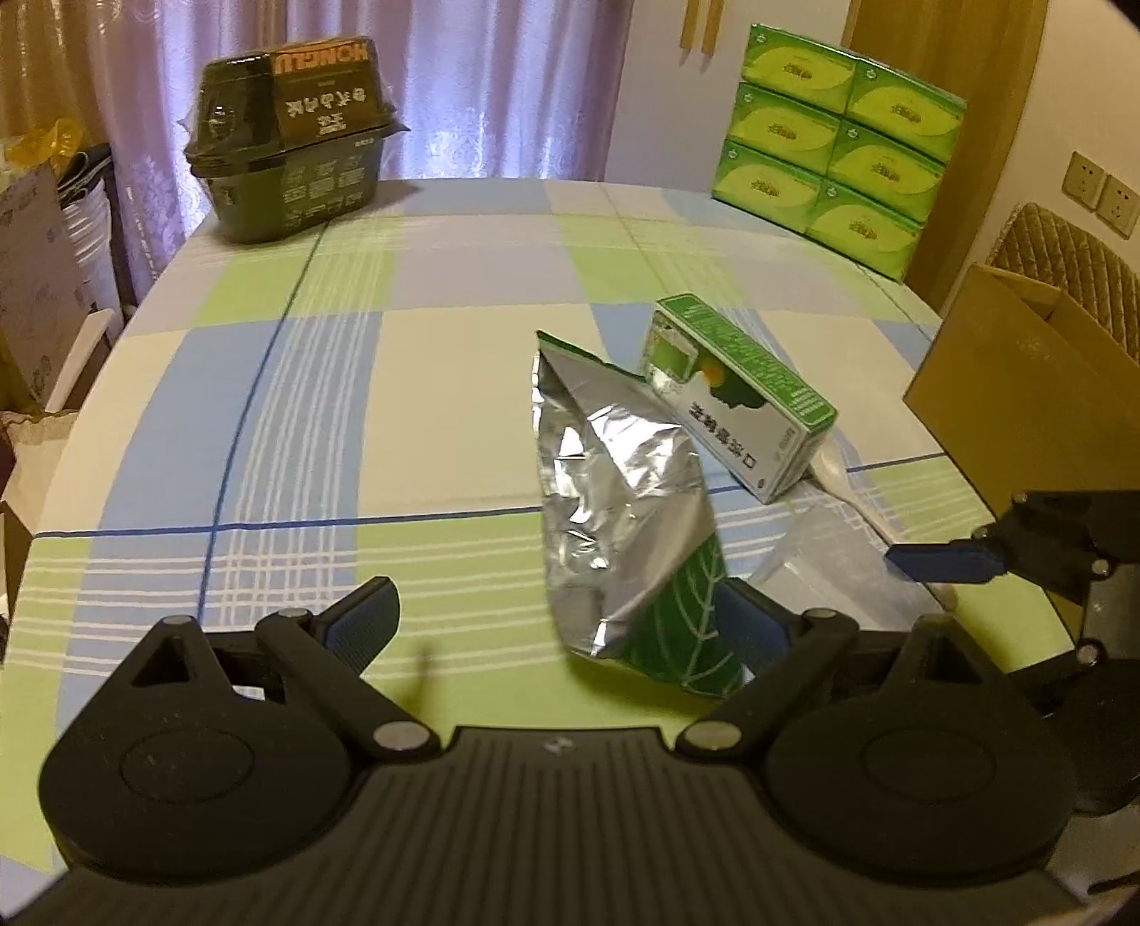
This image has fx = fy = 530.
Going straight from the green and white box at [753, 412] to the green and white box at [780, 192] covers 44.6 centimeters.
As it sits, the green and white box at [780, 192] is 6.8 centimeters tall.
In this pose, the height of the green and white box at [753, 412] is 5.4 centimeters.
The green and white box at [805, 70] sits 43.0 centimeters from the camera.
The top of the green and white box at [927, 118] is 23.5 centimeters above the work surface.
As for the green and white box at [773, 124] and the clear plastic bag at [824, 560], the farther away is the green and white box.
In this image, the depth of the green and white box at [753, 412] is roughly 24.7 centimeters.
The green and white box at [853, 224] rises 7.0 centimeters from the work surface.
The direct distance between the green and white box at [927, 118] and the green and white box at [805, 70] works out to 14.7 centimeters.
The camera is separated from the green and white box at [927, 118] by 38.3 centimeters.
